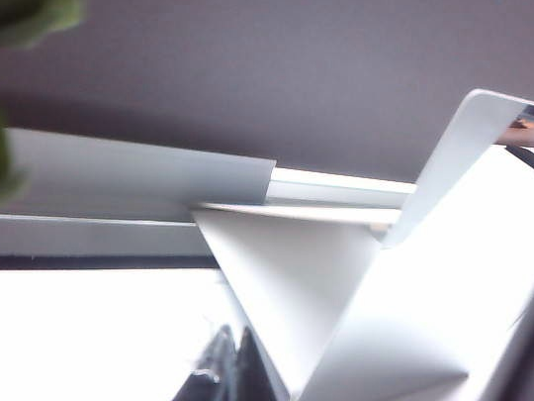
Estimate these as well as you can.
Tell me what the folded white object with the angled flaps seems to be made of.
It seems to be made of thin cardboard or stiff paper.
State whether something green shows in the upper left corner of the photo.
Yes, something blurry and green.
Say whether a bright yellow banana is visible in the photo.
No, there is no bright yellow banana in view.
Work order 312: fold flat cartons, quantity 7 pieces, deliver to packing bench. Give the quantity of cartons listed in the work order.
The work order lists 7 pieces.
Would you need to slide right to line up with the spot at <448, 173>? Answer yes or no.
yes
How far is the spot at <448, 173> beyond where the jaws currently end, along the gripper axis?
about 4.5 inches
